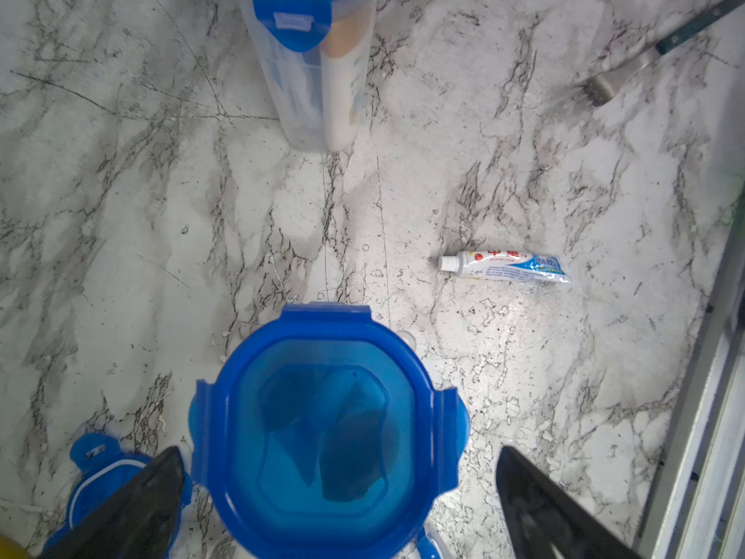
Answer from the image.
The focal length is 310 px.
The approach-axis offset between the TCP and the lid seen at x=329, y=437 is 0.9 centimetres.
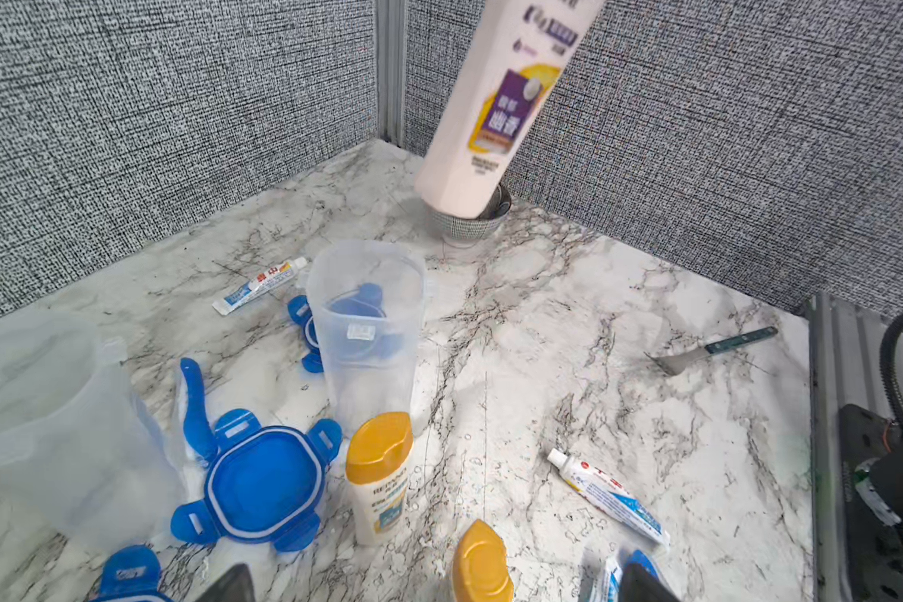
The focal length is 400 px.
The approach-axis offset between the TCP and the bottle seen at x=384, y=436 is 10.4 centimetres.
